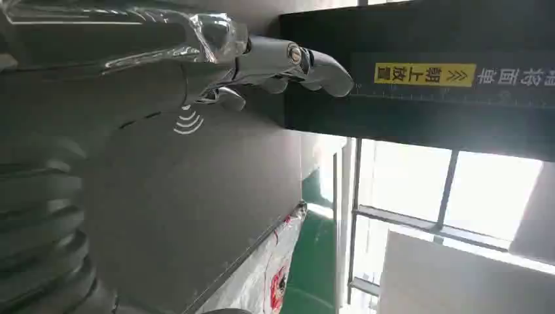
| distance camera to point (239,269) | 36.2 centimeters |
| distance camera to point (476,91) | 26.9 centimeters |
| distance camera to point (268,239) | 42.2 centimeters |
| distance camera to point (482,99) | 26.9 centimeters |
